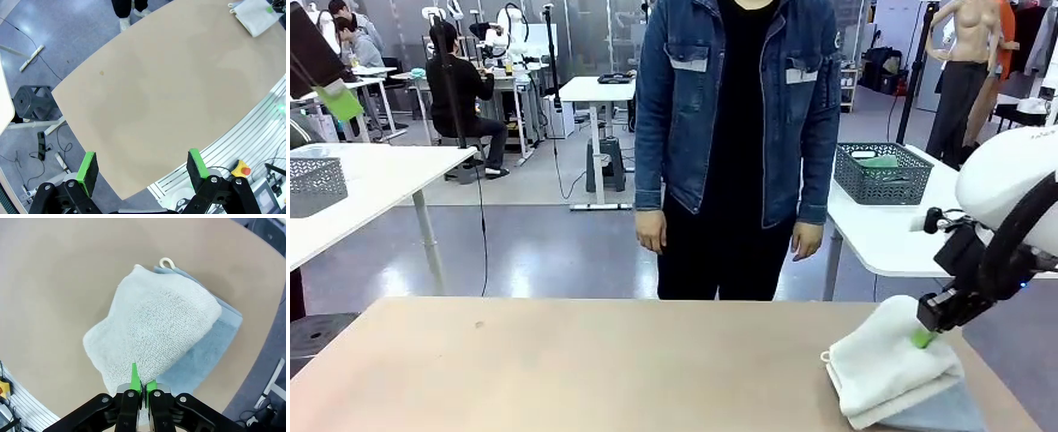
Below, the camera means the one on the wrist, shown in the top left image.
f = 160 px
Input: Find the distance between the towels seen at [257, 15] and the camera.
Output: 478 mm
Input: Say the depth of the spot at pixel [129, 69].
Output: 646 mm
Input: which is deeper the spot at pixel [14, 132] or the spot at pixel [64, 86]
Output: the spot at pixel [14, 132]
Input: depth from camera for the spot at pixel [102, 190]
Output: 1574 mm
